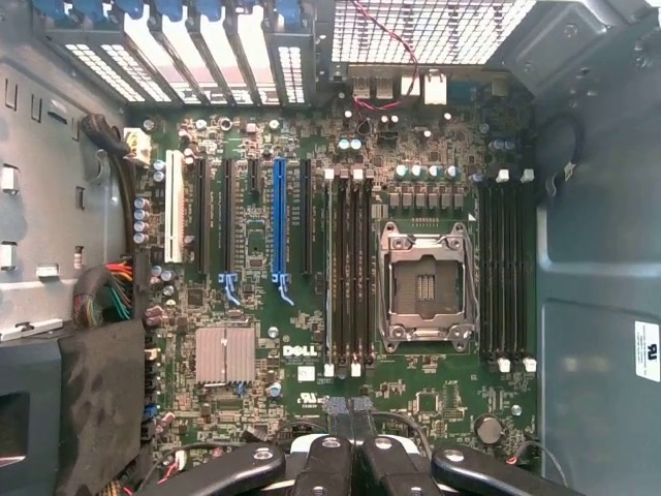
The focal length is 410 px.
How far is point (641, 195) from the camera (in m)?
0.225
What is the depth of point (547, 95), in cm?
28.2
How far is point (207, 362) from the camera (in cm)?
31.2
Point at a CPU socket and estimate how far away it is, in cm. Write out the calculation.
Pixel: (428, 302)
Opposite edges: (427, 235), (427, 341)
Size in the image = 341 - 235 = 106 px
Actual size: about 8.4 cm
Distance from the camera = focal length * actual size / size in the image = 410 * 8.4 / 106 = 32.5 cm
